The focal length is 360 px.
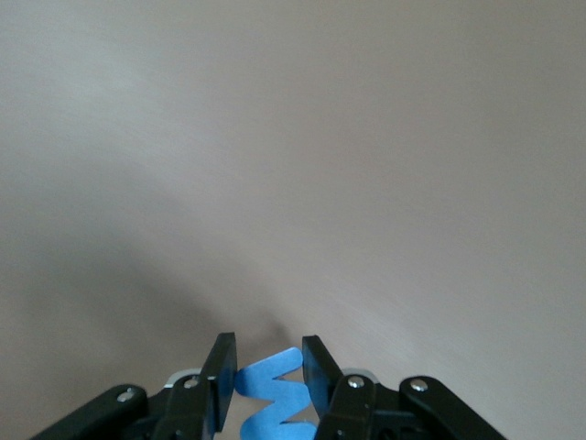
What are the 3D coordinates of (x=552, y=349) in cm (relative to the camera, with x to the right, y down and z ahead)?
(15.0, 7.5, 20.5)

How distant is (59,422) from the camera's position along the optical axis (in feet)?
0.318

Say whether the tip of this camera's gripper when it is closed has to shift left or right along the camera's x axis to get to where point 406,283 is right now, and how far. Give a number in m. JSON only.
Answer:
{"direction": "right", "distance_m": 0.076}

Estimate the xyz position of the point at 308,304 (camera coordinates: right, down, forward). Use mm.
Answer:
(7, 47, 200)

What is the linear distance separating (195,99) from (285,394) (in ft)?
0.589

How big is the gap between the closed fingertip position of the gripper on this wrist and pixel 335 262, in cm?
6.6

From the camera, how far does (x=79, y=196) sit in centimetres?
20.5

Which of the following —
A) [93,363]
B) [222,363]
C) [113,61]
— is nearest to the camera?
[222,363]

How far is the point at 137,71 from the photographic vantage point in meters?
0.227

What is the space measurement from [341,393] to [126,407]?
6.4 centimetres

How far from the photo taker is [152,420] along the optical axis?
10.5 cm

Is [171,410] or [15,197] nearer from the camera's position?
[171,410]

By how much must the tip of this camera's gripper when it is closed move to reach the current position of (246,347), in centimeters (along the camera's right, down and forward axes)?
(-1.5, 0.9, 2.8)

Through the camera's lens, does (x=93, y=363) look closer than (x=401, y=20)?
Yes

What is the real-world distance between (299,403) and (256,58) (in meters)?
0.208

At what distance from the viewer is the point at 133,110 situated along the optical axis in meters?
0.221

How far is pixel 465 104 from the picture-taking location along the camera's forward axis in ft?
0.792

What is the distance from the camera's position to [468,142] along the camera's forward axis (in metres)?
0.234

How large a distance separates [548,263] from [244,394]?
0.650 ft

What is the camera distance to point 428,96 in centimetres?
24.1

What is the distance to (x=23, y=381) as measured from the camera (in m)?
0.180

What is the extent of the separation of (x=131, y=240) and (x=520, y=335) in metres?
0.232

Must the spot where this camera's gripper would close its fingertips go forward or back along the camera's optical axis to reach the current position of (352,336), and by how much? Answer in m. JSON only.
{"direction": "forward", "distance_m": 0.034}

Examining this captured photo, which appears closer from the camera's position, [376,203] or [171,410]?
[171,410]

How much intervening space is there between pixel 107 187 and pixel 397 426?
193mm

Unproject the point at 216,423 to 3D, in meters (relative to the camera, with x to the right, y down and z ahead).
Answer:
(-0.027, 0.070, 0.122)

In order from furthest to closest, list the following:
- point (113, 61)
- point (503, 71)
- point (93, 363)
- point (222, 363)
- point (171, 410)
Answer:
point (503, 71)
point (113, 61)
point (93, 363)
point (222, 363)
point (171, 410)
